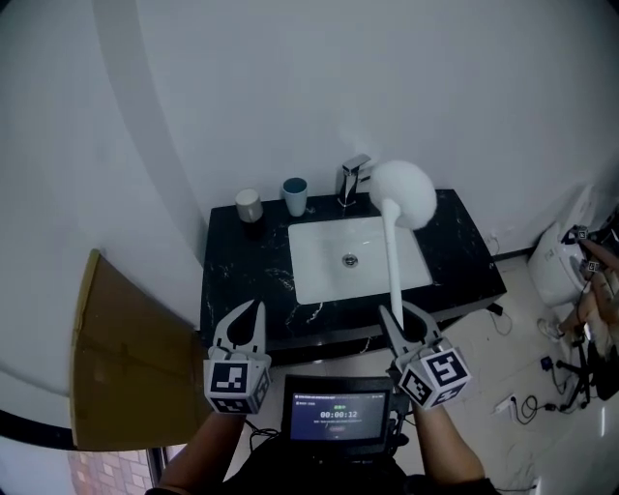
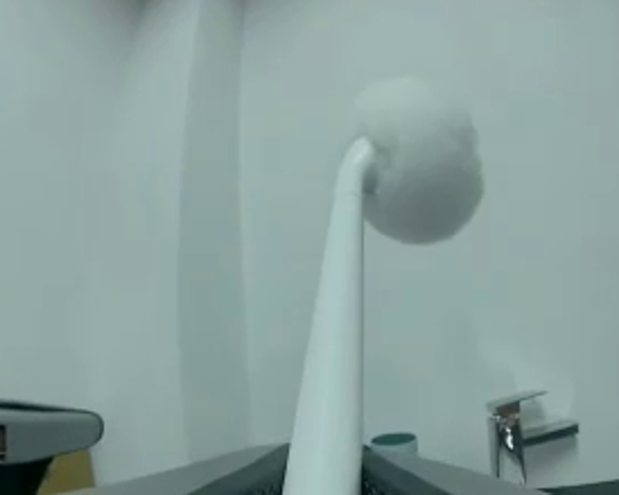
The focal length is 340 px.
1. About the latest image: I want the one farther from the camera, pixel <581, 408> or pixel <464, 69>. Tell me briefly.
Between pixel <581, 408> and pixel <464, 69>, the greater distance from the camera belongs to pixel <464, 69>.
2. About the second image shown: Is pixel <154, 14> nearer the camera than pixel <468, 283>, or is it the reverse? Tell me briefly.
In the comparison between pixel <154, 14> and pixel <468, 283>, the closer to the camera is pixel <468, 283>.
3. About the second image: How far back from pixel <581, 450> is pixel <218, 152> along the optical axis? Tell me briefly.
Compared with pixel <581, 450>, pixel <218, 152> is farther from the lens by 42.9 centimetres.
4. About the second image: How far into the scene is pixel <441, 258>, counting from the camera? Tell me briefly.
In camera coordinates, pixel <441, 258> has a depth of 65.6 centimetres.
